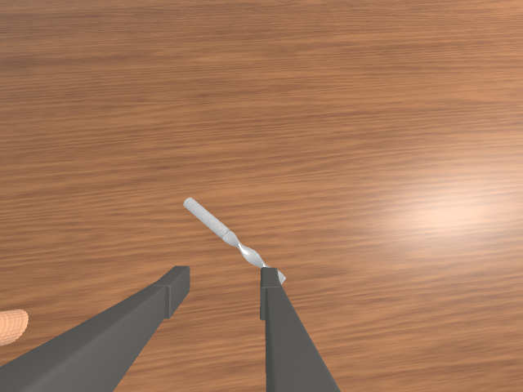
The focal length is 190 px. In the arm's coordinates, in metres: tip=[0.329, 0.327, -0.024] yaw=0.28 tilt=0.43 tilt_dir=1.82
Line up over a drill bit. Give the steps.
Drill bit: at (225, 233)
Where the gripper would land: (229, 279)
Offset right in the image ≈ -0.004 m
Offset up in the image ≈ 0.029 m
Image right, in the arm's axes = (cos(yaw), sin(yaw)) = (cos(0.28), sin(0.28)) = (0.961, 0.276)
Image up, in the arm's axes = (-sin(yaw), cos(yaw)) = (-0.276, 0.961)
Move = offset right · image right + offset up · image up = -0.004 · (0.961, 0.276) + 0.029 · (-0.276, 0.961) = (-0.012, 0.027) m
New position = tip + move = (0.329, 0.327) + (-0.012, 0.027) = (0.317, 0.354) m
Distance to move = √((-0.012)² + 0.027²) = 0.030 m
Lined up to begin with (within 0.02 m)? 0.030 ≥ 0.02, so no
